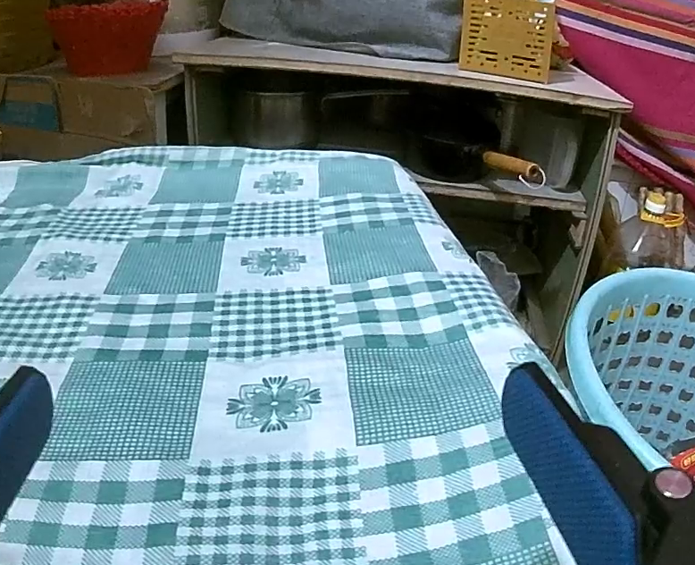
How far away from the viewer does the point at (x=690, y=417) sit, in mm?
409 millimeters
Let me know the depth of the point at (x=95, y=162). Answer in mm.
517 millimeters
Give an estimate of the distance between the point at (x=251, y=416) and the point at (x=690, y=417). Answer in mm.
381 millimeters
Who is nearer to the camera, the point at (x=411, y=156) or the point at (x=405, y=18)?
The point at (x=405, y=18)
Does the point at (x=280, y=501) lie farther from the camera than the point at (x=251, y=416)? Reply YES or NO.
NO
Is the point at (x=225, y=448) in excess of 300 millimeters from the lens? Reply YES or NO.
NO
How far is the point at (x=411, y=156) away from the point at (x=280, y=501), in mm?
816 millimeters
If I drew a straight line from the point at (x=95, y=162) to the point at (x=405, y=18), how long would it be, in mm?
579 millimeters
